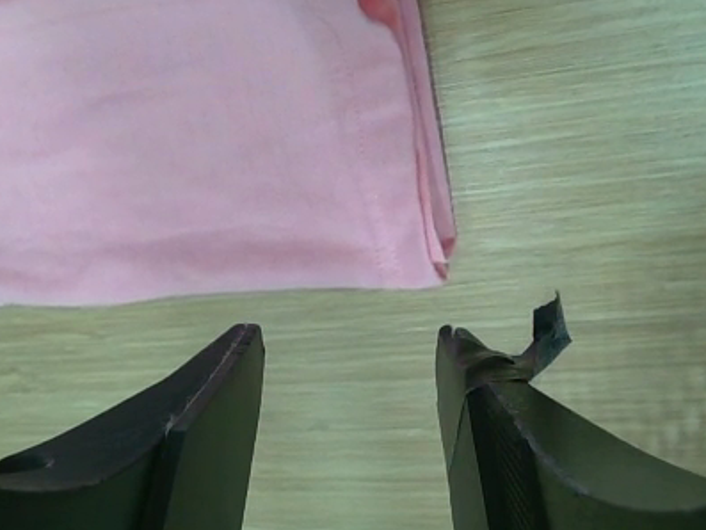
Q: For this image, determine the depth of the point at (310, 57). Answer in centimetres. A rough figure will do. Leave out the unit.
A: 21
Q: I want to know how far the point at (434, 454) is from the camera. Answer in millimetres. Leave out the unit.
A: 300
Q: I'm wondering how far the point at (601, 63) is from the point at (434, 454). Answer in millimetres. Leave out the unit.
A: 177
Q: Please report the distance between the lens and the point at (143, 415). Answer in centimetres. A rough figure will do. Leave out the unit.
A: 9
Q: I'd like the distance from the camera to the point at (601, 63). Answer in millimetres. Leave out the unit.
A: 194
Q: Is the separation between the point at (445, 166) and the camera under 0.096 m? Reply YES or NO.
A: NO.
